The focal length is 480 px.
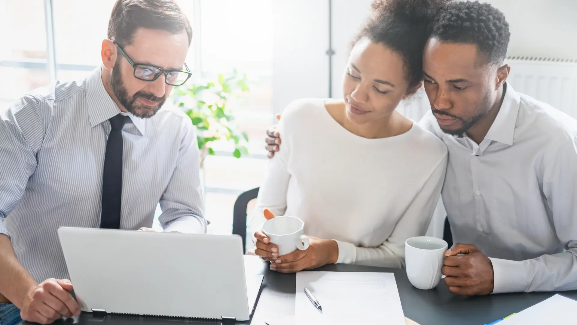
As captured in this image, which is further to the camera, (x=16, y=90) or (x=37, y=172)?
(x=16, y=90)

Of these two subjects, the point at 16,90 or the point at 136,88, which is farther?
the point at 16,90

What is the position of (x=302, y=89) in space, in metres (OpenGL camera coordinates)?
(0.07, 0.38, -2.51)

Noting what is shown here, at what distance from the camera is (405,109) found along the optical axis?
2.30 metres

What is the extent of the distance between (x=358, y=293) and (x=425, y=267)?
0.52ft

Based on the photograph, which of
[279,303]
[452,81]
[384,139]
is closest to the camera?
[279,303]

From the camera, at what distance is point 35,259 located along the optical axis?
4.56 feet

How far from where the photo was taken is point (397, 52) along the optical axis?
132 centimetres

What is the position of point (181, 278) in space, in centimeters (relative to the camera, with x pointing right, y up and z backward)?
(-20, -22, -92)

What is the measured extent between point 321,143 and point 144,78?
58 cm

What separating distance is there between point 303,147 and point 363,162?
204 mm

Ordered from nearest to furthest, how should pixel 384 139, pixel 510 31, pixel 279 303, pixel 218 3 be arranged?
pixel 279 303
pixel 384 139
pixel 510 31
pixel 218 3

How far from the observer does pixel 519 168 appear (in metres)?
1.30

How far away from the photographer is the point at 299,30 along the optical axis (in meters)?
2.45

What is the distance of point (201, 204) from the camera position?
62.4 inches

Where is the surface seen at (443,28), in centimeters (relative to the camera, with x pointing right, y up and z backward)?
(39, 34, -121)

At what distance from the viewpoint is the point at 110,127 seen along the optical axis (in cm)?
141

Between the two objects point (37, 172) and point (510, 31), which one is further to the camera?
point (510, 31)

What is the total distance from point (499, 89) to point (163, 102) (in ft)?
3.20

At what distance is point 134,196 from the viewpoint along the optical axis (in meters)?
1.46

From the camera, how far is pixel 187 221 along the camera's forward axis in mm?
1497

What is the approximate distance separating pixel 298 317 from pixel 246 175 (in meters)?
2.93

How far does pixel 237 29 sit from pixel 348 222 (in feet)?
6.82
